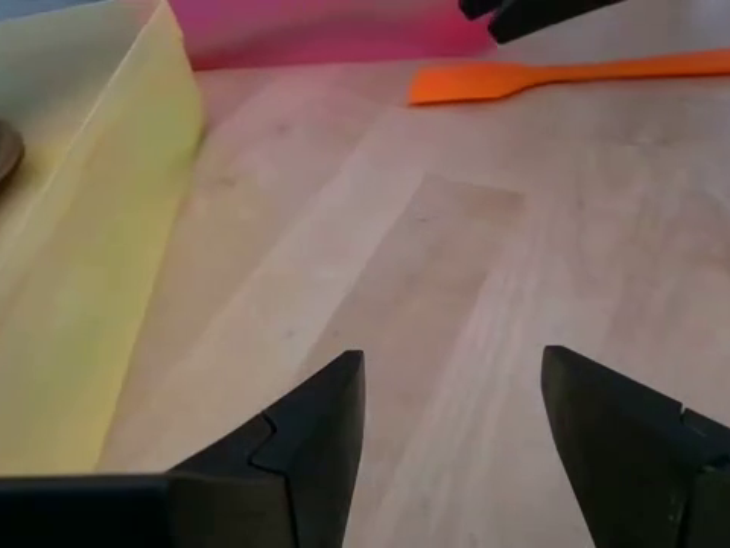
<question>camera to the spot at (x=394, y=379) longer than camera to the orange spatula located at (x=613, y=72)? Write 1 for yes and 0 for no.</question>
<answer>0</answer>
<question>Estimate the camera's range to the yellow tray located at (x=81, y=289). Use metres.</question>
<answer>0.174</answer>
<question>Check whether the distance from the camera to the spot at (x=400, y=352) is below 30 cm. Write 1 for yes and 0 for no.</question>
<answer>1</answer>
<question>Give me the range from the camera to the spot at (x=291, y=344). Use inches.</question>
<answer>7.3</answer>
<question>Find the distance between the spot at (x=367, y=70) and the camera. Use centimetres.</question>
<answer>31.4</answer>
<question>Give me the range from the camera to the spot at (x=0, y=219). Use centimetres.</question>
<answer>27.7</answer>
